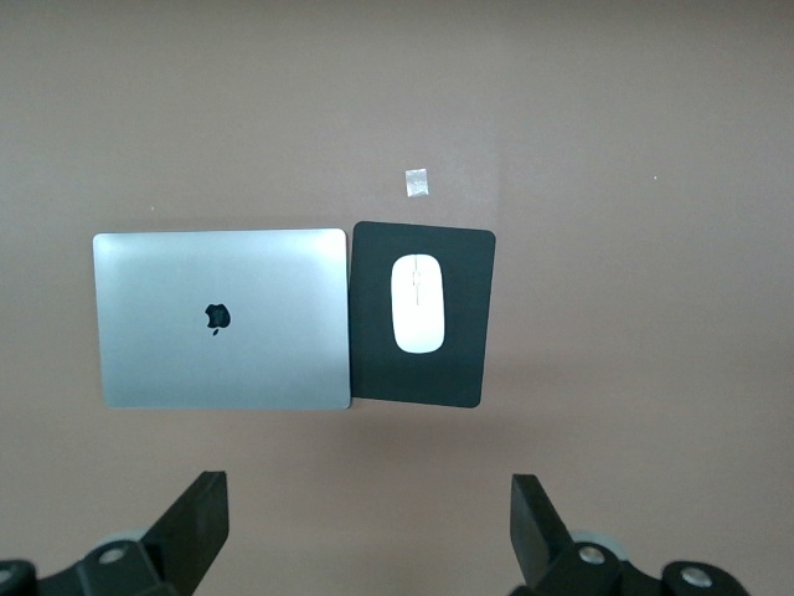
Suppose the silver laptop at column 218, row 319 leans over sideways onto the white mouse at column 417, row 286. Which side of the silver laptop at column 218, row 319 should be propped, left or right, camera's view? right
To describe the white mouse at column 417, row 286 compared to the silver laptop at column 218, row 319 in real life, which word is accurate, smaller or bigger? smaller
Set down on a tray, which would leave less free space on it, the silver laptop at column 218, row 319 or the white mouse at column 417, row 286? the silver laptop
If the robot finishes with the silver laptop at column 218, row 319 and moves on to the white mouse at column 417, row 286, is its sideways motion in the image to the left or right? right
